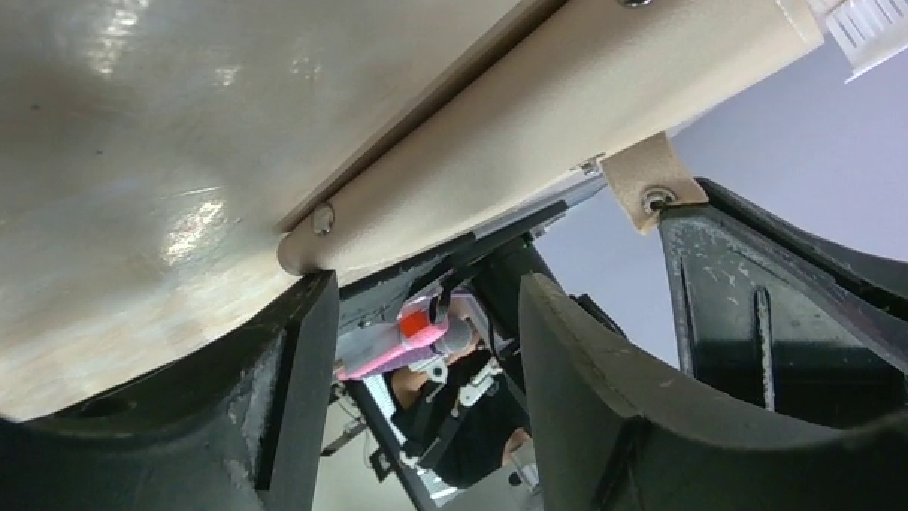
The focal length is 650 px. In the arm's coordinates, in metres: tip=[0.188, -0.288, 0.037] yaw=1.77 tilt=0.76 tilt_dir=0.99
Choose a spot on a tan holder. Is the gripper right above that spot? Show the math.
Tan holder: at (554, 99)
Going straight down, the gripper lands at: (394, 245)
Error right in the picture ≈ 0.038 m
Error up in the picture ≈ 0.039 m
Picture right, in the arm's axes = (cos(yaw), sin(yaw)) = (cos(1.77), sin(1.77)) = (-0.198, 0.980)
Picture up, in the arm's axes = (-sin(yaw), cos(yaw)) = (-0.980, -0.198)
Move = error right × picture right + error up × picture up = 0.038 × (-0.198, 0.980) + 0.039 × (-0.980, -0.198) = (-0.046, 0.030) m
Goal = tip + move = (0.188, -0.288) + (-0.046, 0.030) = (0.142, -0.258) m
Distance to move = √((-0.046)² + 0.030²) = 0.055 m
Lined up (within 0.02 m)? 0.055 ≥ 0.02, so no
